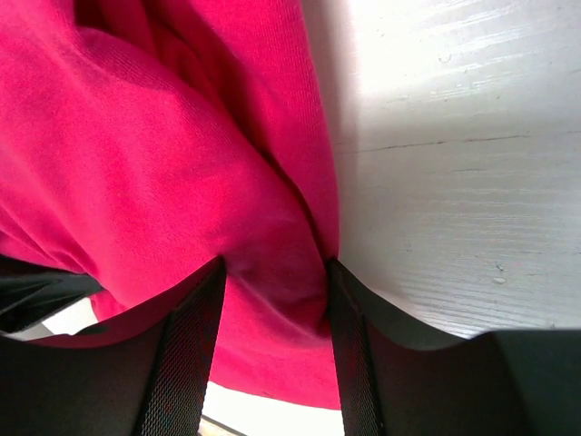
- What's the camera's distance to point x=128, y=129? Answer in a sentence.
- The camera is 12.2 centimetres from point x=128, y=129.
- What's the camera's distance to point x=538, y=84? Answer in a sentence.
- The camera is 7.5 centimetres from point x=538, y=84.
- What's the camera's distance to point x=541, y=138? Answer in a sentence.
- The camera is 8.2 centimetres from point x=541, y=138.
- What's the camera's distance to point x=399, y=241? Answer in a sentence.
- The camera is 12.2 centimetres from point x=399, y=241.
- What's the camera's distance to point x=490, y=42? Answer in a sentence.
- The camera is 7.5 centimetres from point x=490, y=42.
